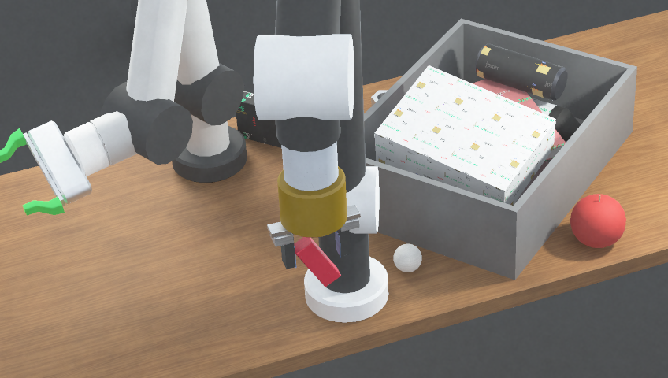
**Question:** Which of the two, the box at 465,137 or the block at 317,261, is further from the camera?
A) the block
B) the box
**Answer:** B)

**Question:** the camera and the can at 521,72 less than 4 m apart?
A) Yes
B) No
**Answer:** A)

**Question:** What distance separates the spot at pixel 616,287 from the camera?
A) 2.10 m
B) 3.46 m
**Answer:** B)

